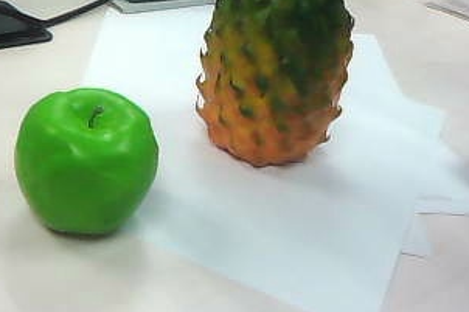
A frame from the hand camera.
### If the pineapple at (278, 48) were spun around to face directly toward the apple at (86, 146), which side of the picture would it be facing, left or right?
Left.

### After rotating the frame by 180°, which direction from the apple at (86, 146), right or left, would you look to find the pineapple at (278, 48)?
Left.

